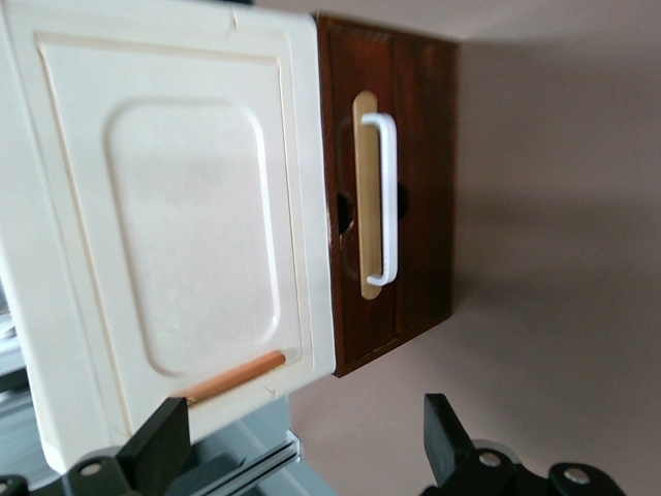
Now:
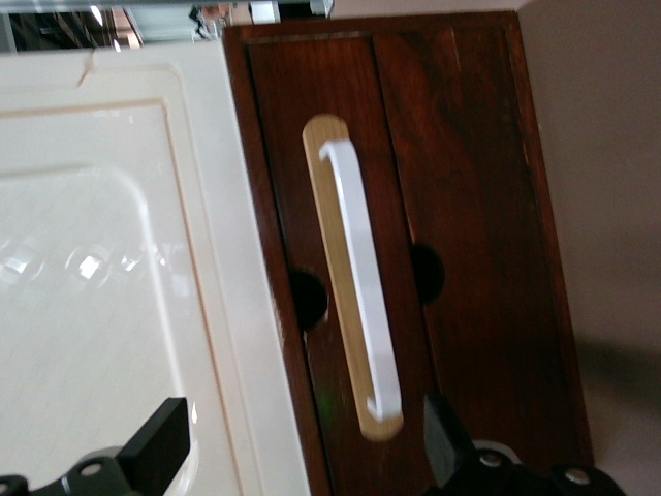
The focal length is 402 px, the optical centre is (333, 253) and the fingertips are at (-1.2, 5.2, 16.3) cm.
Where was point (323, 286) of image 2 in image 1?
[352, 205]
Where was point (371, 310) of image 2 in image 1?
[391, 225]
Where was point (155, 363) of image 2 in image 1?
[259, 251]
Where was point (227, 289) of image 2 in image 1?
[304, 204]
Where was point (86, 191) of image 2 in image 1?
[227, 122]
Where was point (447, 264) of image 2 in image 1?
[411, 197]
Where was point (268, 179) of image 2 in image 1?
[332, 131]
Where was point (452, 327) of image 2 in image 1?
[409, 235]
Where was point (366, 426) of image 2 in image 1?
[365, 290]
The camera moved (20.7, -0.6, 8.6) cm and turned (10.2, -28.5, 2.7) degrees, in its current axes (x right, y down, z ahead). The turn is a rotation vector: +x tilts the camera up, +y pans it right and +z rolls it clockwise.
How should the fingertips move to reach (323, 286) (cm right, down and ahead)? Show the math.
In image 1: (352, 205)
Lens distortion: small
With the camera's turn undone = (352, 205) rotated by (-10.2, 28.5, -2.7) degrees = (575, 270)
Disparity in x = 575 - 323 = 252 px
Pixels from centre = 575 - 333 = 242 px
Depth = (focal length · move right - pixels from centre · move ahead) / disparity = (402 · 20.7 - 242 · 8.6) / 252 = (8321.4 - 2081.2) / 252 = 6240.2 / 252 = 24.8 cm
Right of the camera = (x - centre x) · depth / focal length = (323 - 333) · 24.8 / 402 = -0.6 cm
Down from the camera = (y - centre y) · depth / focal length = (286 - 253) · 24.8 / 402 = 2.0 cm
From the fingertips = (right, down, depth) - fingertips = (-0.6, 2.0, 24.8) - (-1.2, 5.2, 16.3) = (0.6, -3.2, 8.5) cm
If I closed now, would that point be between the fingertips? no
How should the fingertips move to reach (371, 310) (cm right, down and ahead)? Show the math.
In image 1: (391, 225)
Lens distortion: small
With the camera's turn undone = (391, 225) rotated by (-10.2, 28.5, -2.7) degrees = (634, 291)
Disparity in x = 634 - 371 = 263 px
Pixels from centre = 634 - 333 = 301 px
Depth = (focal length · move right - pixels from centre · move ahead) / disparity = (402 · 20.7 - 301 · 8.6) / 263 = (8321.4 - 2588.6) / 263 = 5732.8 / 263 = 21.8 cm
Right of the camera = (x - centre x) · depth / focal length = (371 - 333) · 21.8 / 402 = 2.1 cm
Down from the camera = (y - centre y) · depth / focal length = (310 - 253) · 21.8 / 402 = 3.1 cm
From the fingertips = (right, down, depth) - fingertips = (2.1, 3.1, 21.8) - (-1.2, 5.2, 16.3) = (3.3, -2.1, 5.5) cm
If I closed now, would that point be between the fingertips? no
